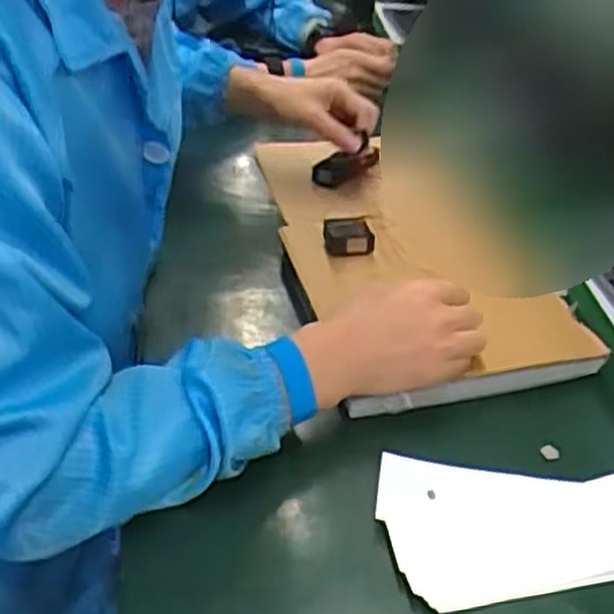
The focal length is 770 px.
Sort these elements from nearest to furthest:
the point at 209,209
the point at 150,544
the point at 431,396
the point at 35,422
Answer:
the point at 35,422
the point at 150,544
the point at 431,396
the point at 209,209

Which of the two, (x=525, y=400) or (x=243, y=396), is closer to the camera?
(x=243, y=396)

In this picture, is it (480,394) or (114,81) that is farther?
(480,394)

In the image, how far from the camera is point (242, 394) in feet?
1.579

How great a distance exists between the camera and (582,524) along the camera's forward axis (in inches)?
18.87

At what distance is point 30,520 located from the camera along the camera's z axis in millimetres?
440

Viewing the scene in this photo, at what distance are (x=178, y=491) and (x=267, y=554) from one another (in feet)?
0.227

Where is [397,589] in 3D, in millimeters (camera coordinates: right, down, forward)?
(53, 165, 441)

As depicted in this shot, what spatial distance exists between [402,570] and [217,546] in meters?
0.116

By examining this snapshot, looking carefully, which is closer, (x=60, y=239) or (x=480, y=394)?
(x=60, y=239)

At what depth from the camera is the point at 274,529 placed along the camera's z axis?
1.614 feet

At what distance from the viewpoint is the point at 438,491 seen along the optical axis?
19.54 inches

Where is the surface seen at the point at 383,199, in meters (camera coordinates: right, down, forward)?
(0.090, -0.126, 0.906)

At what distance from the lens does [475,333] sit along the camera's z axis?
1.878 feet

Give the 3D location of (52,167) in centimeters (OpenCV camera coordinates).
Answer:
(-14.3, -7.9, 44.4)

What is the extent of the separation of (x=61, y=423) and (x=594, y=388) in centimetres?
40.0

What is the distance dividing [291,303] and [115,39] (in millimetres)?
293

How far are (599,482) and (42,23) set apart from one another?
45.1 cm

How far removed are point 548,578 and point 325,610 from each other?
0.135 metres

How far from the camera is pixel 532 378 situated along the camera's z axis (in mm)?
593

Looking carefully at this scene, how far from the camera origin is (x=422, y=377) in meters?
0.553

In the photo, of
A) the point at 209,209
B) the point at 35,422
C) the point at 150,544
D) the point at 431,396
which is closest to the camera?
the point at 35,422

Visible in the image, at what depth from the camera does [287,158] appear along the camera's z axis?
0.950 metres
